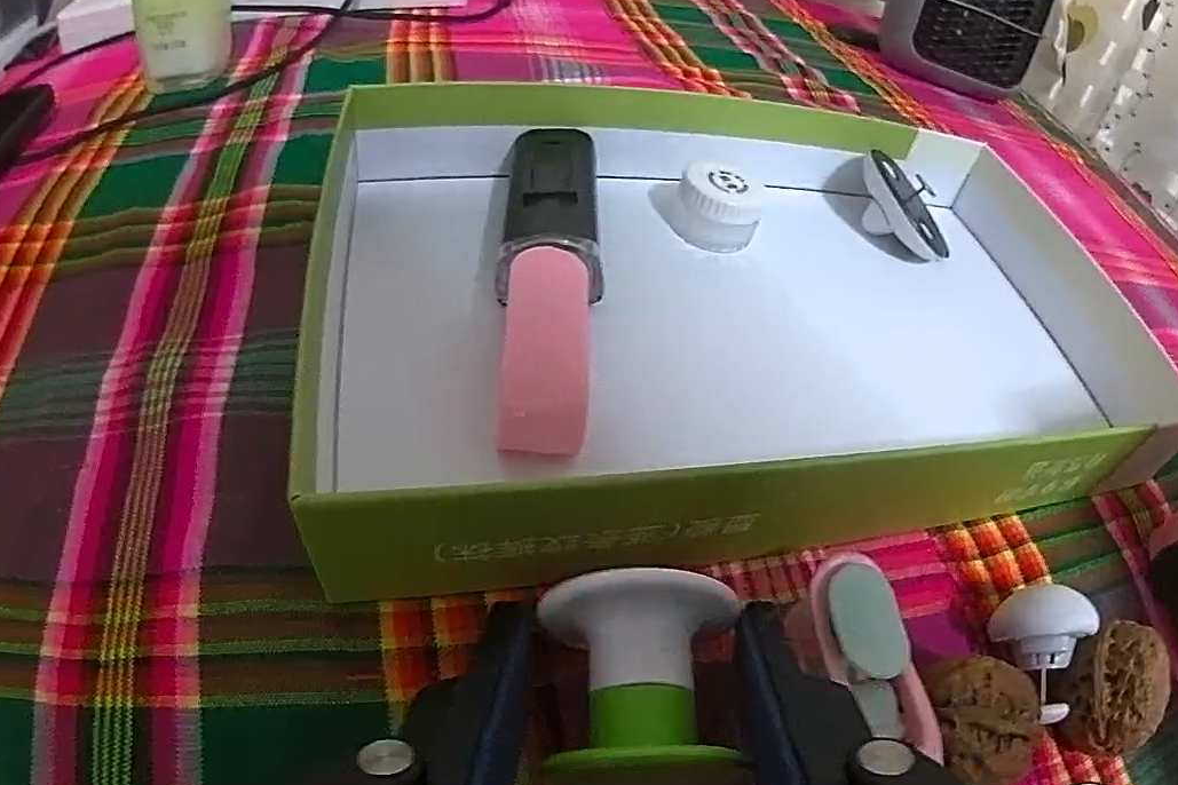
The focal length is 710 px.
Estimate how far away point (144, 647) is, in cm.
10.8
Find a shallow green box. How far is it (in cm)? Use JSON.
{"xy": [360, 262], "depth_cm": 17.9}
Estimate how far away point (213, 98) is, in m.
0.23
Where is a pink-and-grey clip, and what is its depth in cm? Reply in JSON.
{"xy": [863, 640], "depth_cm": 11.7}
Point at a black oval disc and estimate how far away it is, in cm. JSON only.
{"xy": [903, 205], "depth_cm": 21.4}
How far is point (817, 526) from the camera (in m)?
0.14
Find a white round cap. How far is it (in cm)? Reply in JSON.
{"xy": [709, 205], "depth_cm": 19.8}
